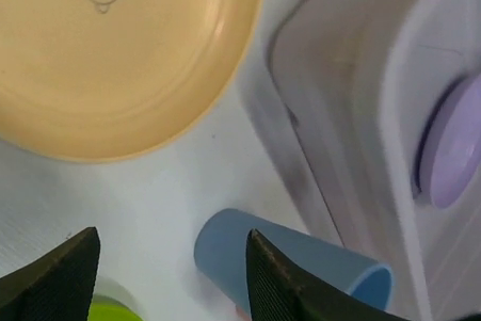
Would a gripper nudging the blue cup straight to the image's vertical midline push it right or left?
Left.
If I poke the blue cup on its right side, will it slide toward the centre of the photo?
Yes.
Swinging the camera right or left would put the whole orange plate near x=85, y=42 farther from the centre of view. Which is it?
Right.
